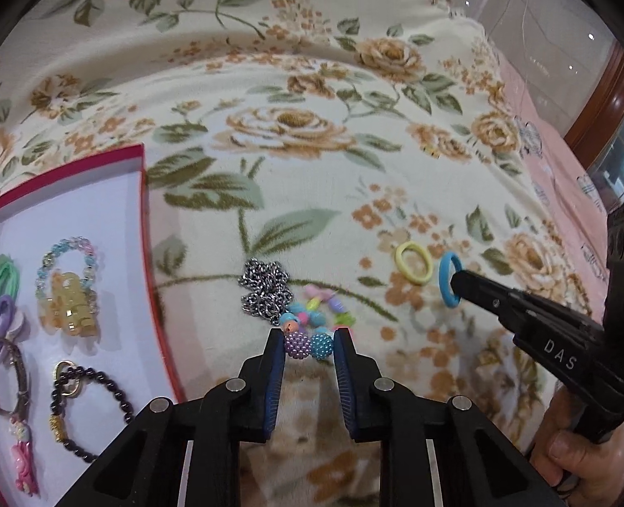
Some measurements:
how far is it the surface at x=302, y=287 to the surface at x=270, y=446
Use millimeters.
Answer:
106 mm
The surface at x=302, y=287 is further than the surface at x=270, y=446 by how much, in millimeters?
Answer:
67 mm
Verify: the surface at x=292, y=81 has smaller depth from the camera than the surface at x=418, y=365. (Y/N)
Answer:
N
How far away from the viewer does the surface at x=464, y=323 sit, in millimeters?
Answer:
179 mm
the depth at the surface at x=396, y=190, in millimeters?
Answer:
260 mm
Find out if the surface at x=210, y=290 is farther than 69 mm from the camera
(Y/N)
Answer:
Y
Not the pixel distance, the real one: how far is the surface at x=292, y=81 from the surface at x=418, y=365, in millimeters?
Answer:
425 mm
